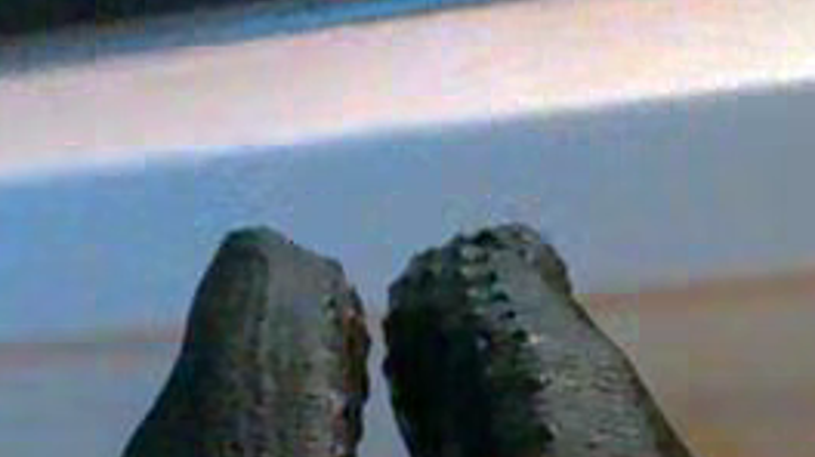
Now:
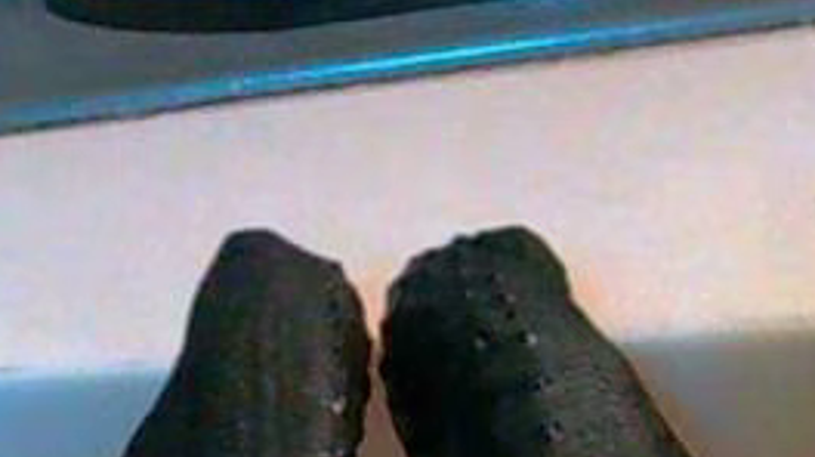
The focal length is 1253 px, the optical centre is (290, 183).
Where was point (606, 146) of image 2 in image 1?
[152, 98]
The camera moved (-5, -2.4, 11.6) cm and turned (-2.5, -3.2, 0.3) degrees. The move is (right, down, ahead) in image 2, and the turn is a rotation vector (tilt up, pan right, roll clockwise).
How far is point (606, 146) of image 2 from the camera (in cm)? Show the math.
In image 1: (152, 98)
Lens distortion: small
Corrected for the turn = (152, 98) rotated by (2.5, 3.2, -0.3) degrees = (221, 44)
Shift in x = 221 − 606 = -385 px
Pixels from centre = 221 − 290 = -69 px
Depth = (focal length × move right − pixels from centre × move ahead) ÷ shift = (1253 × (-5) − (-69) × 11.6) ÷ (-385) = (-6265 − (-800.4)) ÷ (-385) = -5464.6 ÷ (-385) = 14.2 cm
